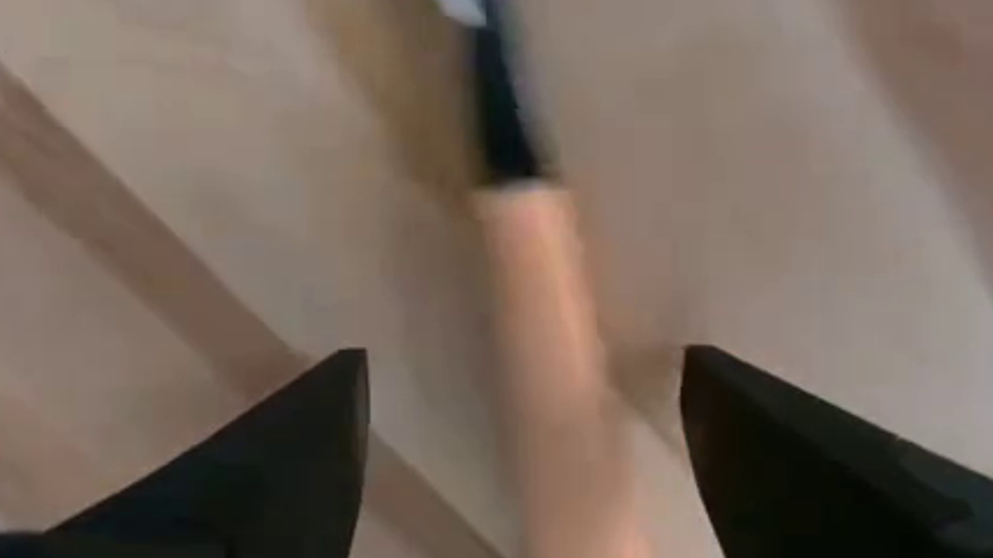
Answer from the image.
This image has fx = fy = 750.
how much do we translate the arm in the plane at right angles to the fingers to target the orange handle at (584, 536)
[cm] Return JSON. Count right and up as positive.
Answer:
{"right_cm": 1.0, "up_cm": -3.4}
fingertips to the orange handle, forward component along the tool axis only, in cm? Return JSON.
Answer:
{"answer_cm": 0.6}
